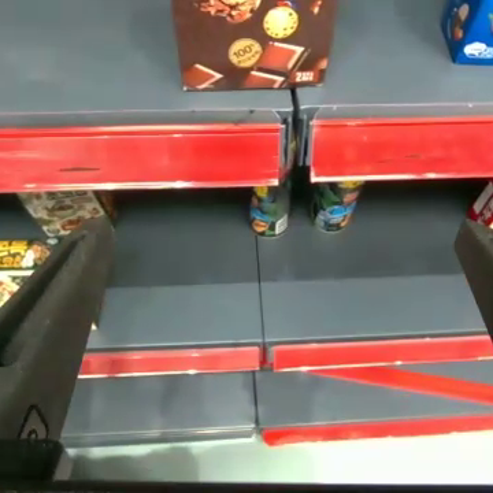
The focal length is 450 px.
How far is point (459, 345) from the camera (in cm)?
60.4
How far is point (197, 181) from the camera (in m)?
0.315
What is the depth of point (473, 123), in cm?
29.4
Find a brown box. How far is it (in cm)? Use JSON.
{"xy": [252, 41], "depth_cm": 27.3}
